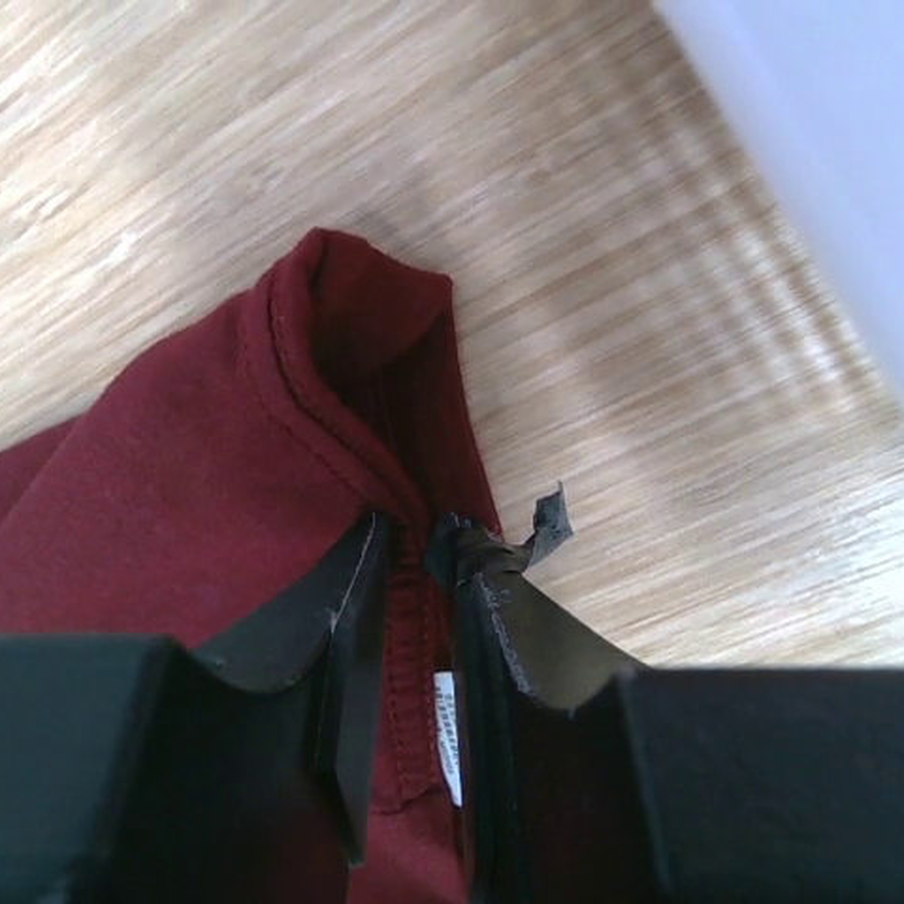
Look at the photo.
The dark maroon cloth t-shirt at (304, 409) is located 34 mm from the end effector's fingertips.
Distance from the claw tips to the small white label is estimated at 38 mm.
